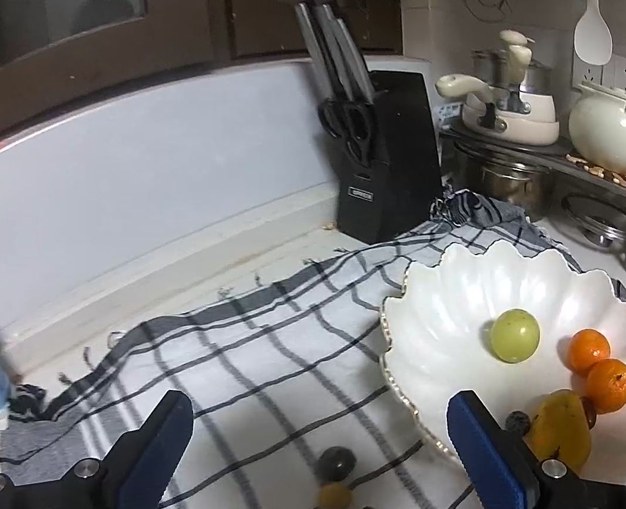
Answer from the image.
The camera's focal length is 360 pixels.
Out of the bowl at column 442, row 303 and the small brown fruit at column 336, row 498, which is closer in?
the small brown fruit
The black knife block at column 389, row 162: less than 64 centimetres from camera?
yes
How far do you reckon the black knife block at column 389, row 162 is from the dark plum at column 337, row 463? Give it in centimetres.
34.8 centimetres
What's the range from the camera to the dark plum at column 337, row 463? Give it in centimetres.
21.7 centimetres
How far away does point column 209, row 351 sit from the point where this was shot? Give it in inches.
13.5 inches
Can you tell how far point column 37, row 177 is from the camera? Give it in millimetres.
292 millimetres
